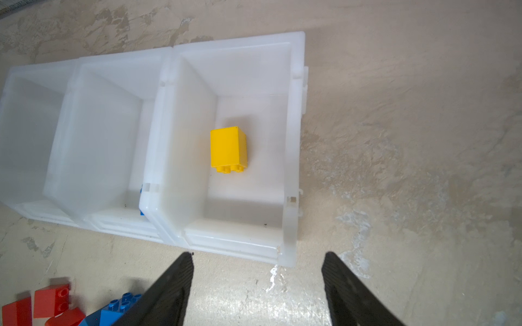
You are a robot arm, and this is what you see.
If a robot mixed up left and right and fetched what it thought was the left one of the yellow lego at [227, 138] and the blue lego at [115, 309] in this image, which would it bring, the blue lego at [115, 309] or the yellow lego at [227, 138]?
Options: the yellow lego | the blue lego
-> the yellow lego
Seen by the camera, which item is not farther right, the blue lego at [115, 309] or the yellow lego at [227, 138]?
Options: the blue lego | the yellow lego
-> the blue lego
Trimming the image upward from its lower edge, which of the blue lego at [115, 309] or the yellow lego at [227, 138] is the first to be trimmed off?
Options: the blue lego | the yellow lego
-> the blue lego
